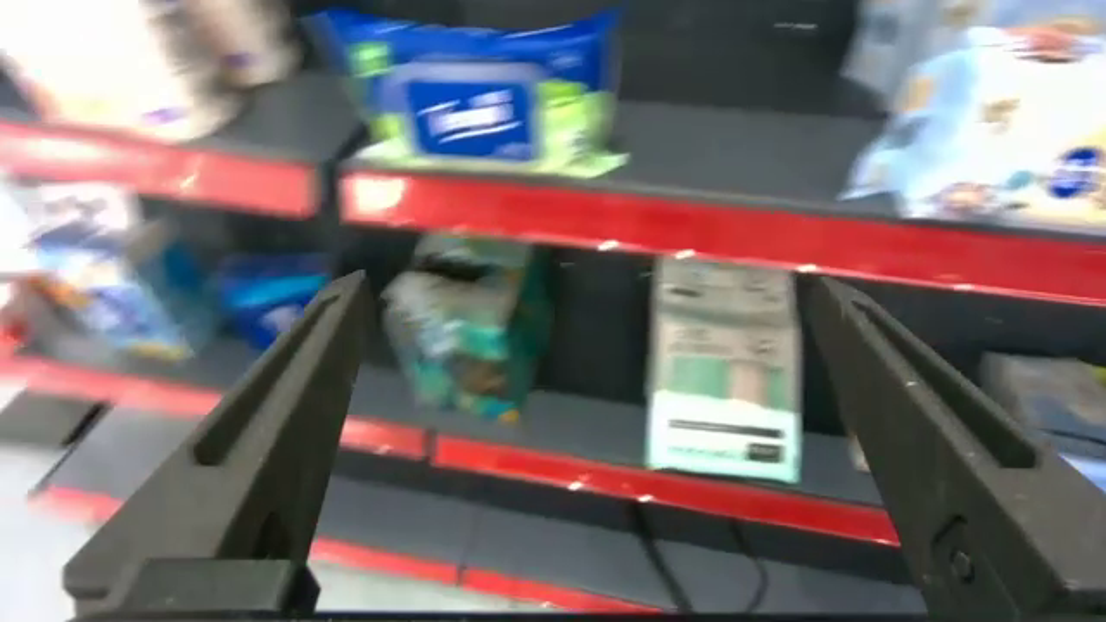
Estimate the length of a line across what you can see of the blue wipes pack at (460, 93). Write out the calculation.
Real span ≈ 18.9 cm
Edge pixels: (353, 93), (614, 93)
Apparent span = 614 − 353 = 261 px
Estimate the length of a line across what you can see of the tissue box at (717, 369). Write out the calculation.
Real span ≈ 17.7 cm
Edge pixels: (650, 366), (797, 373)
Apparent span = √((797 − 650)² + (373 − 366)²) = 147 px
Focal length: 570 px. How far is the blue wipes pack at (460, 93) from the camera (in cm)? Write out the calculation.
Depth = focal length × real span / apparent span = 570 × 18.9 / 261 = 41.3 cm
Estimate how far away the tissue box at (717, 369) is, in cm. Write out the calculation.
Depth = focal length × real span / apparent span = 570 × 17.7 / 147 = 68.6 cm
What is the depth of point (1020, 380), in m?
0.73
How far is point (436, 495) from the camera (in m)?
1.02
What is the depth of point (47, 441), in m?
1.14
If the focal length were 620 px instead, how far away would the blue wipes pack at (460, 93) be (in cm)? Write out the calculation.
Depth = focal length × real span / apparent span = 620 × 18.9 / 261 = 44.9 cm
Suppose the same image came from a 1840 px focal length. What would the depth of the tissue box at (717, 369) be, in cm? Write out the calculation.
Depth = focal length × real span / apparent span = 1840 × 17.7 / 147 = 221.6 cm
